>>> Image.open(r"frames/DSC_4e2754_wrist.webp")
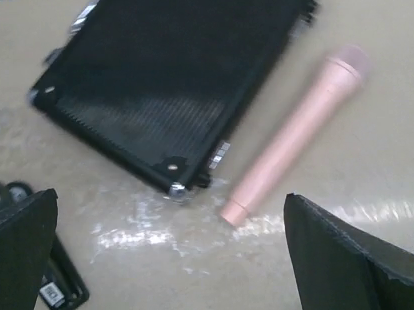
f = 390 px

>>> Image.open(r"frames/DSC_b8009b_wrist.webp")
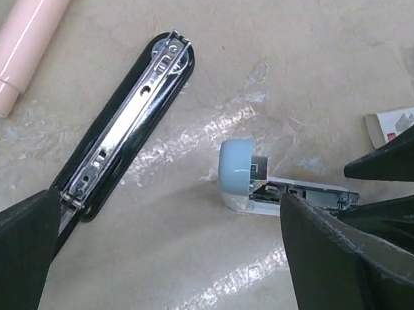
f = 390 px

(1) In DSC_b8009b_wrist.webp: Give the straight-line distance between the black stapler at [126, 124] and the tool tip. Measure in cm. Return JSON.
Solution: {"estimate_cm": 12.6}
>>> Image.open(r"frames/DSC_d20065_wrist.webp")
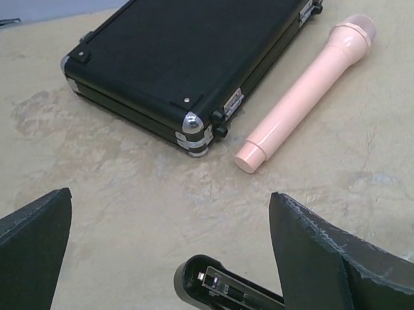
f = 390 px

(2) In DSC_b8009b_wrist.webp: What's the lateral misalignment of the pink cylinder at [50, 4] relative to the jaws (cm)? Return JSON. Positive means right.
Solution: {"right_cm": -8.9}
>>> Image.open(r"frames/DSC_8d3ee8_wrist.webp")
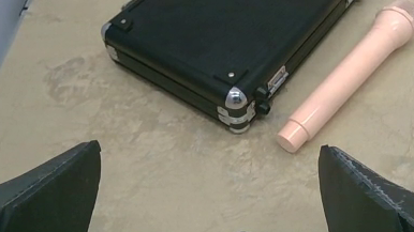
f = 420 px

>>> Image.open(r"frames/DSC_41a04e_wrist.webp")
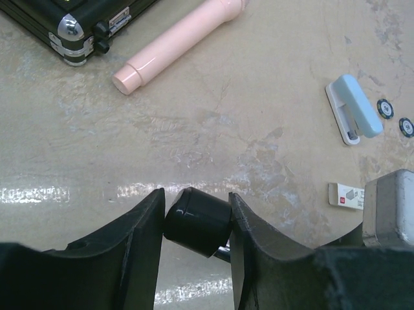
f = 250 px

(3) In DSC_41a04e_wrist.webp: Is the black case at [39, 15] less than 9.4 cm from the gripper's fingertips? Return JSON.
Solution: {"estimate": false}
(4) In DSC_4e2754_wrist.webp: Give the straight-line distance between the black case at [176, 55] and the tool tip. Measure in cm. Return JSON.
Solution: {"estimate_cm": 28.5}
